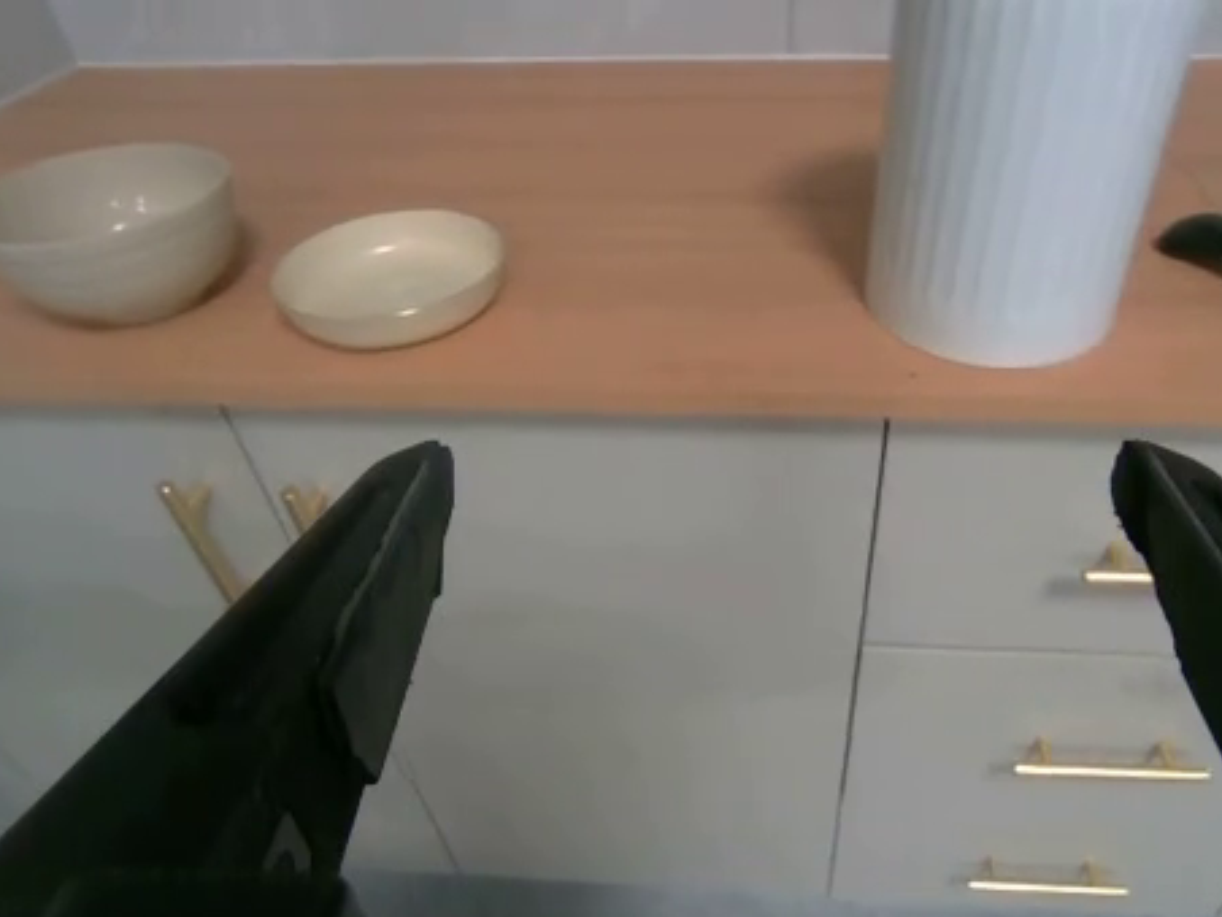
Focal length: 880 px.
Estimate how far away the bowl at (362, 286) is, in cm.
47.7
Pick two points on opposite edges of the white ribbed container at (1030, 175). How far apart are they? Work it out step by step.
Real size ≈ 12.0 cm
Edges: (883, 159), (1147, 189)
Apparent size = √((1147 - 883)² + (189 - 159)²) = 266 px
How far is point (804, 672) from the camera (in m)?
0.597
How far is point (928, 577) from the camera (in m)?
0.529
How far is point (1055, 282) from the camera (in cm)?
40.9
